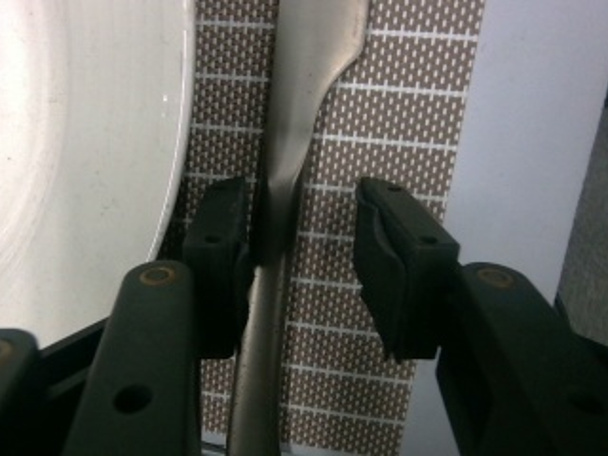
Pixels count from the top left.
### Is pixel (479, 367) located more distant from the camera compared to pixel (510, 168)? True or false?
False

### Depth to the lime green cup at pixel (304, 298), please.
Lime green cup not found

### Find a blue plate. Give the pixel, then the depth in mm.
Blue plate not visible

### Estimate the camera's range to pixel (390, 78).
103 mm

